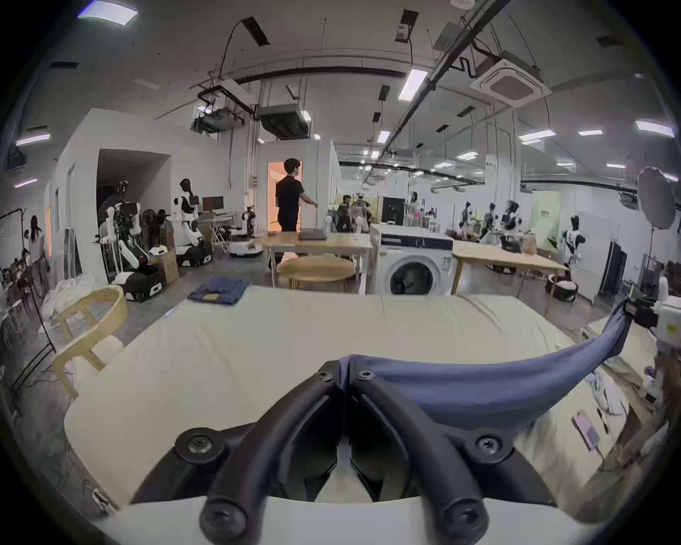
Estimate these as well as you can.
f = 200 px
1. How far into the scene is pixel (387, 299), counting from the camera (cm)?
Roughly 100.1cm from the viewpoint.
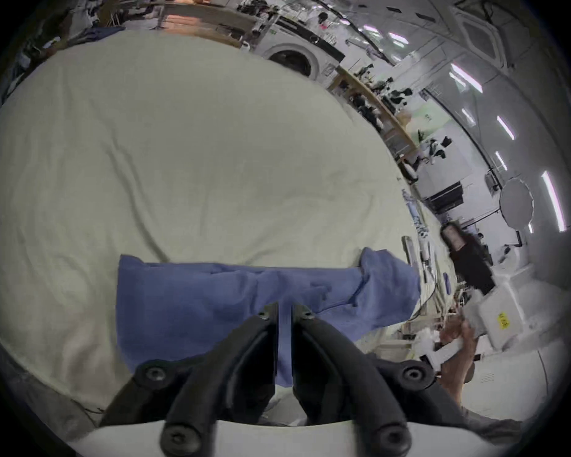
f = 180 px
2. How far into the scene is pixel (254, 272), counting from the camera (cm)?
Roughly 18.0cm from the viewpoint.
